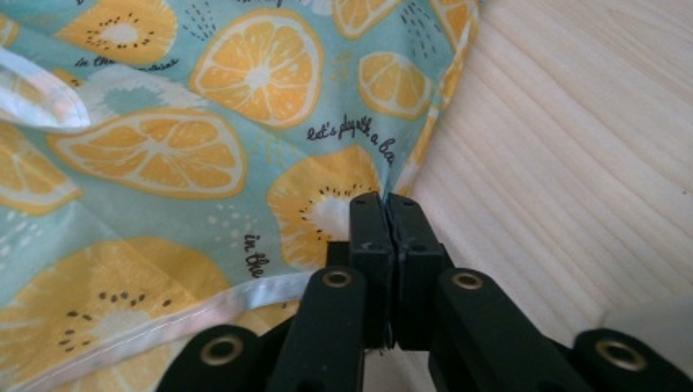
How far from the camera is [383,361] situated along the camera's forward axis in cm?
9.2

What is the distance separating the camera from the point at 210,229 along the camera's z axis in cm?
9.7

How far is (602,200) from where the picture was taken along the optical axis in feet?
0.393

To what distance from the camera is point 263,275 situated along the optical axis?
0.093 metres

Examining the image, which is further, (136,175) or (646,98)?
(646,98)

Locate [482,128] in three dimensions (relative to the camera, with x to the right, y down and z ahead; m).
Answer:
(0.052, -0.026, 0.134)

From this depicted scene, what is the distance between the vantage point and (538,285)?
10.8cm

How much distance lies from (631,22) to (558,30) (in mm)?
33

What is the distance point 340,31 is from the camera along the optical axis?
0.140m

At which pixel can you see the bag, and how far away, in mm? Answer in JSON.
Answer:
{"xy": [164, 154], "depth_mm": 110}

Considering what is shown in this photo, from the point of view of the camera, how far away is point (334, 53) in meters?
0.135

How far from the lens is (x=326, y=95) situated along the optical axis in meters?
0.126

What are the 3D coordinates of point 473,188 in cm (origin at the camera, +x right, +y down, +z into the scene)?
(4.4, -0.2, 12.3)

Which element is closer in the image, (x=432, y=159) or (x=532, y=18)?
(x=432, y=159)

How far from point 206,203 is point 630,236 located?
13.2cm

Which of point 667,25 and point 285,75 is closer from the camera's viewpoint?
point 285,75

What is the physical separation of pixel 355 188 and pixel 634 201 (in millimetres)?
96

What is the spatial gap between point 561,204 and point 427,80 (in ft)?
0.204
